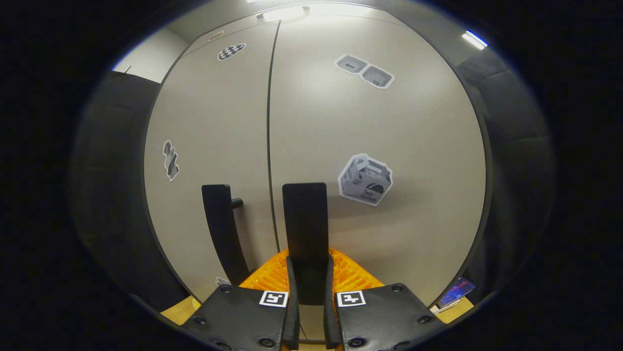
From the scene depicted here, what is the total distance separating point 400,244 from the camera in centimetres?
13.1

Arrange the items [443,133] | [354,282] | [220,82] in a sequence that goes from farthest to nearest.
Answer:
1. [220,82]
2. [443,133]
3. [354,282]

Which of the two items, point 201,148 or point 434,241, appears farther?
point 201,148

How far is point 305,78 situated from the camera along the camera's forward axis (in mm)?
139

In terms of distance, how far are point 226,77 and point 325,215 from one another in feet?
0.703

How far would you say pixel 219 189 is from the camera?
10.4 cm

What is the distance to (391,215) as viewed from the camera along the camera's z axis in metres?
0.132

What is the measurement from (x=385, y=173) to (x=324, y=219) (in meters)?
0.074

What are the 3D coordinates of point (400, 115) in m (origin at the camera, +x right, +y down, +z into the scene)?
(0.085, -0.066, 0.129)

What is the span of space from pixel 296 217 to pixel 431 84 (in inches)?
8.48

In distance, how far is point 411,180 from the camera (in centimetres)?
12.9

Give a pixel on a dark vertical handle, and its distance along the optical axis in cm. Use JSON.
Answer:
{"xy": [305, 221], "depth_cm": 9.8}

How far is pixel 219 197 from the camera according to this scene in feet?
0.340

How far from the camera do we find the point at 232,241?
105 millimetres

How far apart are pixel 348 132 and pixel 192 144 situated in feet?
0.585

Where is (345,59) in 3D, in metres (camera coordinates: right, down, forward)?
(0.038, -0.147, 0.134)

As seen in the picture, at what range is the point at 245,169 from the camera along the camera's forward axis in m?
0.148
